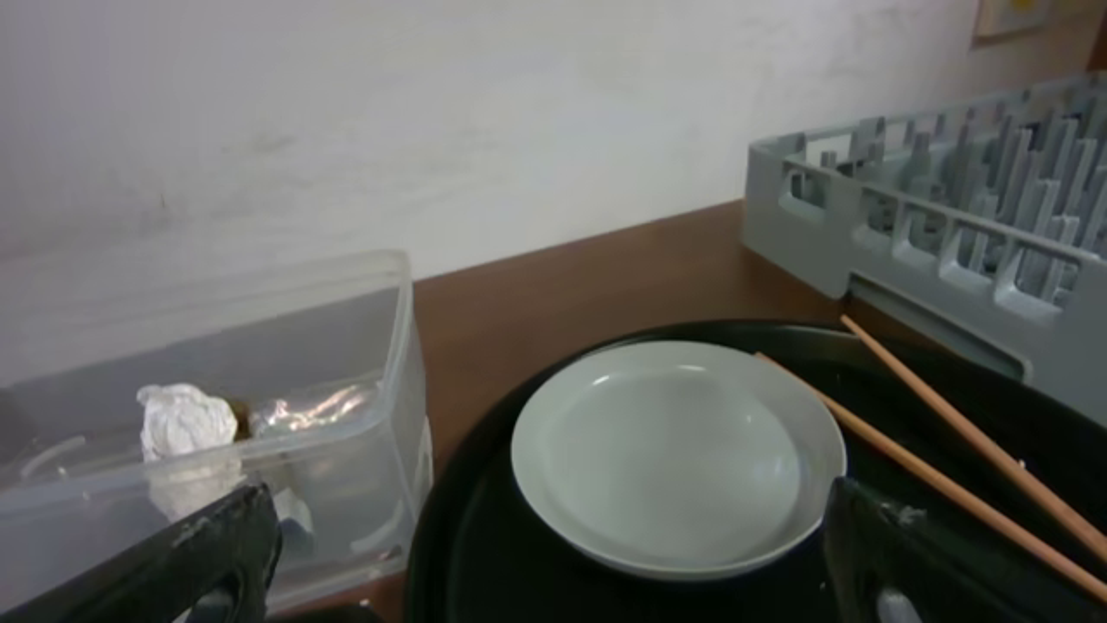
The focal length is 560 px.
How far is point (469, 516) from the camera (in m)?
0.318
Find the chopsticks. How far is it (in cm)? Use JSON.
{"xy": [959, 424], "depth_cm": 31.1}
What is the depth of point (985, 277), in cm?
35.7
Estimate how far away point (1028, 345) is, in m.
0.326
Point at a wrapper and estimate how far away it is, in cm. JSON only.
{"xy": [187, 421], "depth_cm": 35.6}
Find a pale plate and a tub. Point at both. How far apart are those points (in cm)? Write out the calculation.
Pale plate: pixel (677, 452), depth ≈ 34.4 cm
Tub: pixel (346, 346), depth ≈ 42.2 cm
Offset across the image ≈ 23.9 cm
Depth offset = 42.2 - 34.4 = 7.8 cm
Total distance = sqrt(offset across the image^2 + depth offset^2) = sqrt(23.9^2 + 7.8^2) = 25.1 cm
